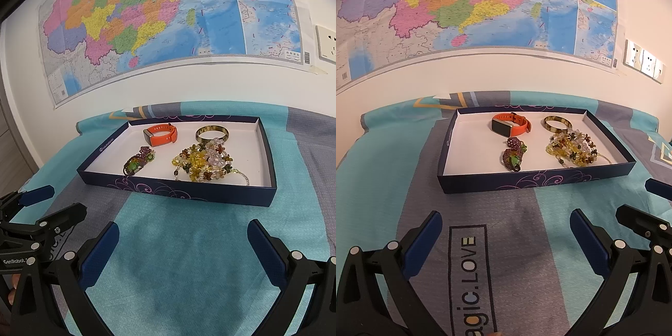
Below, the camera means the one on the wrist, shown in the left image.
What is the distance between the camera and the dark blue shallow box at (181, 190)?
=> 0.177 m
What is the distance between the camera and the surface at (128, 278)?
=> 0.123 m
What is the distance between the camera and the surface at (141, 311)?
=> 0.094 m
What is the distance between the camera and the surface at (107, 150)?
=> 0.312 m
